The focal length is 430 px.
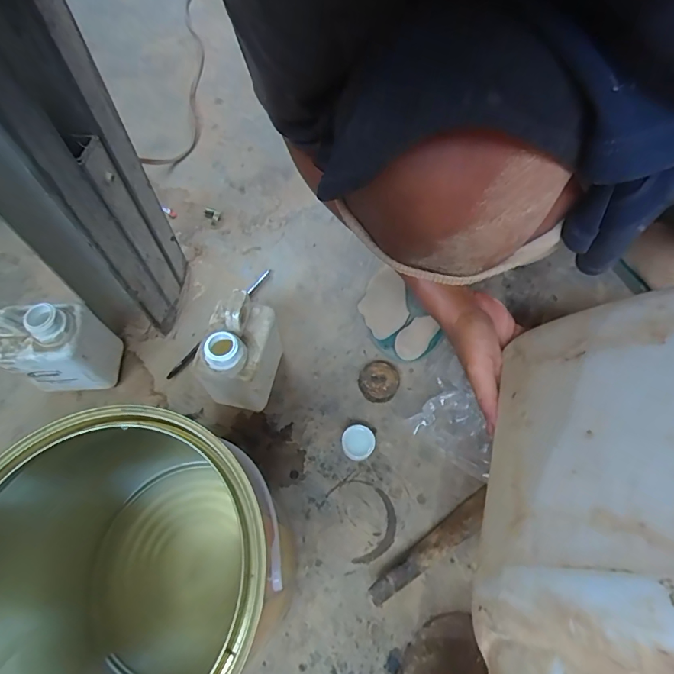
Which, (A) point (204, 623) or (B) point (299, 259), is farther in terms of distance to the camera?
(B) point (299, 259)

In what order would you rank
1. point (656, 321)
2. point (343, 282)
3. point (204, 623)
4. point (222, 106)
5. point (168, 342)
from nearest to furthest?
point (656, 321) → point (204, 623) → point (168, 342) → point (343, 282) → point (222, 106)

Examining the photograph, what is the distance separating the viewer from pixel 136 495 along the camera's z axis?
411 mm

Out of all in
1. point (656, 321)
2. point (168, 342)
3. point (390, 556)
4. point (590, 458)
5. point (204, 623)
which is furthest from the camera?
point (168, 342)

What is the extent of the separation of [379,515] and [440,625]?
105 millimetres

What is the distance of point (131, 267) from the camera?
1.364ft

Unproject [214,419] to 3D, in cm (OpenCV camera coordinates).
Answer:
(-14.0, 9.3, 49.0)

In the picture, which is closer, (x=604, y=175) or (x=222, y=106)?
(x=604, y=175)

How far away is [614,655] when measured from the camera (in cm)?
21.7

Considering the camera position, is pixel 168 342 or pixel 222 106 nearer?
pixel 168 342

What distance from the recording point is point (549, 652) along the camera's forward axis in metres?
0.24

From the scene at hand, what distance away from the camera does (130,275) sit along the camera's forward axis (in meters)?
0.42

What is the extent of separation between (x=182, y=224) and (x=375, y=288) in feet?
0.97

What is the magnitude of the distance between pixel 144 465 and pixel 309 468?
0.17 m

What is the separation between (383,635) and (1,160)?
0.52 meters

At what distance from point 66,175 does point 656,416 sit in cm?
42.8

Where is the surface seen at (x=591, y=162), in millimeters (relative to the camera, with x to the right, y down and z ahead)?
(87, -60, 148)

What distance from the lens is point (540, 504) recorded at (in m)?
0.28

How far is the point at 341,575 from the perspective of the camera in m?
0.42

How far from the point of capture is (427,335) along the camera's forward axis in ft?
1.67

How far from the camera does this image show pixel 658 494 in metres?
0.24

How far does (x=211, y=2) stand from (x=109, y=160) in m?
0.76

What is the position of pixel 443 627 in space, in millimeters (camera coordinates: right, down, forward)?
(97, 265, 405)
